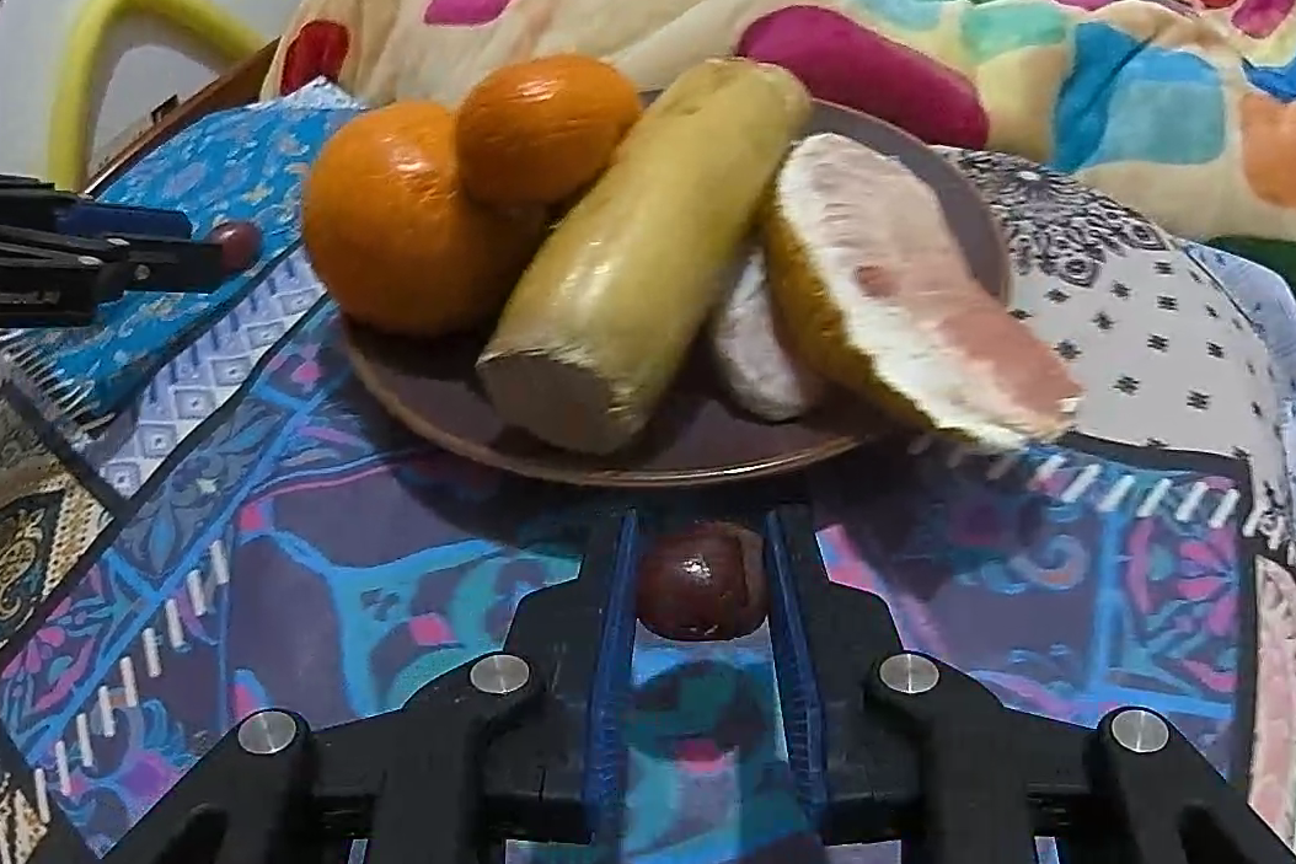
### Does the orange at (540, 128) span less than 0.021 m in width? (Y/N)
N

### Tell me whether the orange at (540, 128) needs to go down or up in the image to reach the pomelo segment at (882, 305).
Down

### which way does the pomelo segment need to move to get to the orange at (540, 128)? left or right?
Left

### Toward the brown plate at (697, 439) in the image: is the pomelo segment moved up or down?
Down

